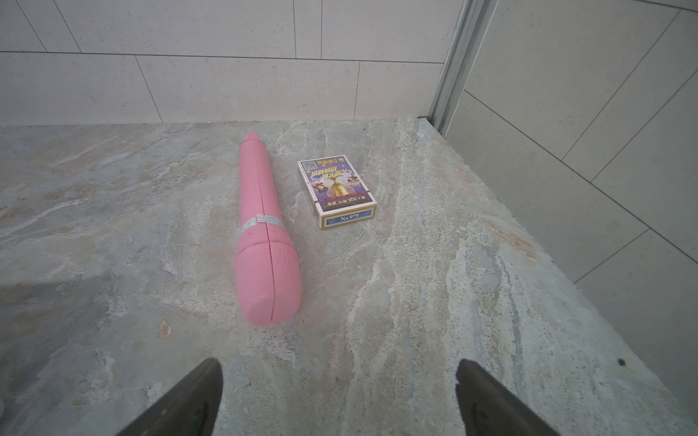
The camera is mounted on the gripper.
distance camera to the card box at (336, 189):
252 mm.
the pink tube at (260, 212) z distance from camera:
194 mm.
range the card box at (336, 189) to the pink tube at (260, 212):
86 mm.
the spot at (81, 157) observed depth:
300 mm.
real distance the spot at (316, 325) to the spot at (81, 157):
356 mm.
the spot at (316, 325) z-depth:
177 mm.
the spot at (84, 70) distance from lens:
312 mm.
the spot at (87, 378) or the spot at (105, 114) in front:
The spot at (87, 378).
